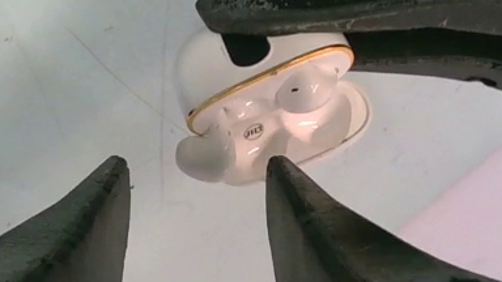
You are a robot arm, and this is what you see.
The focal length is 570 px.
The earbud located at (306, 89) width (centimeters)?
1.6 cm
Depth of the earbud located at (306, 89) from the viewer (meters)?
0.160 m
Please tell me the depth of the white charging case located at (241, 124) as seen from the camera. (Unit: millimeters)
169 mm
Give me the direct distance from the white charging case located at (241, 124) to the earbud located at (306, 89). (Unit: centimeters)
2.2 cm
